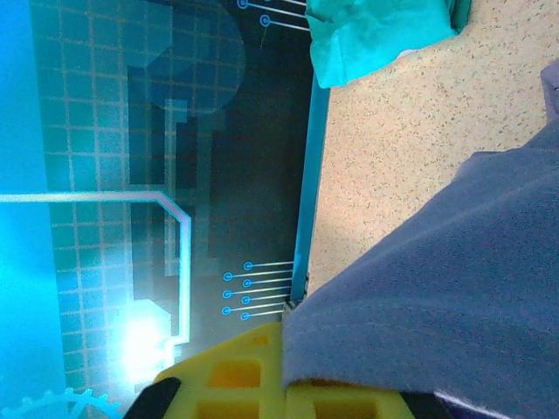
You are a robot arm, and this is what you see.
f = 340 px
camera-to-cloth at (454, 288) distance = 72 millimetres.
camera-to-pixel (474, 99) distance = 317 millimetres.
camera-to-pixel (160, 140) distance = 530 millimetres.
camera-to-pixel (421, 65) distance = 373 millimetres.
